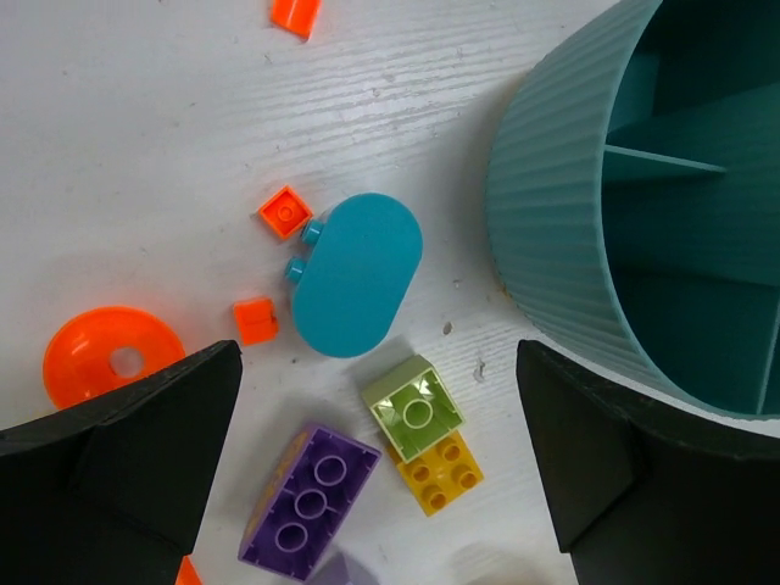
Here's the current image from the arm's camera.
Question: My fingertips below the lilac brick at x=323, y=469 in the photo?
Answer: No

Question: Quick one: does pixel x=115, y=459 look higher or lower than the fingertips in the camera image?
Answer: Lower

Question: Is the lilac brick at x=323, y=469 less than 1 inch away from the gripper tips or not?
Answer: No

